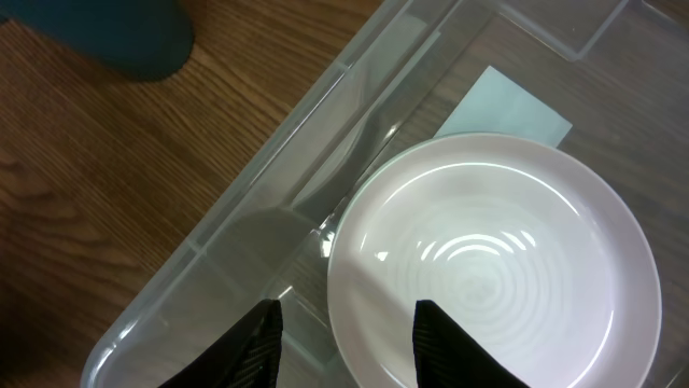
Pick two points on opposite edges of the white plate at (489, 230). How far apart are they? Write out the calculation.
Actual size ≈ 18.9 cm
Edge pixels: (331, 260), (652, 260)
Size in pixels = 652 - 331 = 321 px
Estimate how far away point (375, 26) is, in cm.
26.4
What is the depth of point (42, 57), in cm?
28.5
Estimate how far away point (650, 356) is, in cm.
20.0
